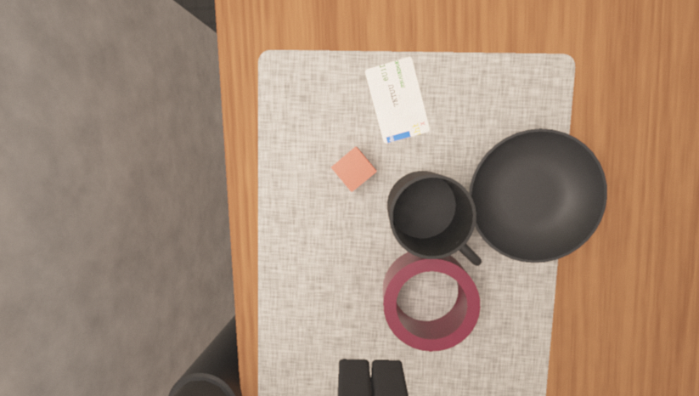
How far does the cube at pixel (353, 169) lie from the point of view of this shot? Report lengths in millimeters. No need to be exact. Number only. 420
depth of the card at pixel (397, 99)
Report lengths in millimeters. No need to be exact. Number only. 442
What depth does the camera see the surface at (328, 126) at? Report lengths in millimeters. No need to be exact. Number only. 451
Next, the distance between the card at pixel (397, 99) and the surface at (328, 126). Report lengths in millimeters. No need to be exact. Number only. 85
From where this photo was taken, how far away is the bowl at pixel (538, 195)? Report lengths in millimeters. No need to be exact. Number only. 441
Which is nearer to us in this shot, the mug at pixel (432, 216) or the surface at (74, 330)? mug at pixel (432, 216)
Judging from the image, how far is the bowl at pixel (538, 195) from the mug at pixel (432, 216)? Report lengths in millimeters. No need to be exact. Number only. 121
